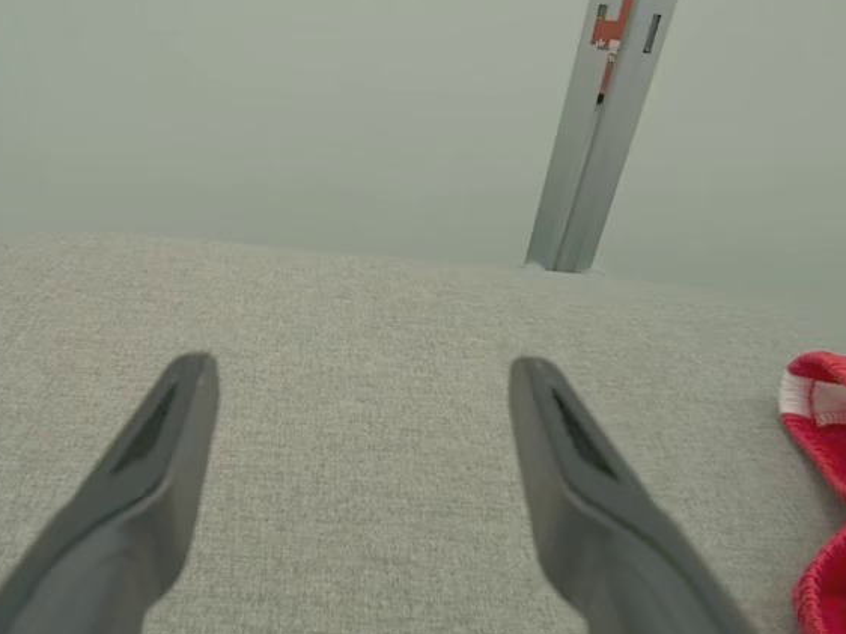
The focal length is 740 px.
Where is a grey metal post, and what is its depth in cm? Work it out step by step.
Pixel: (598, 155)
Edges: (589, 33), (662, 52)
Span in the image = √((662 - 589)² + (52 - 33)²) = 75 px
True span ≈ 7.2 cm
Depth = focal length · true span / span in the image = 740 · 7.2 / 75 = 71.0 cm
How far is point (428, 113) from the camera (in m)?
0.720
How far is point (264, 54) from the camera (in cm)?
69.4
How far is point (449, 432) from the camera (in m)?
0.307
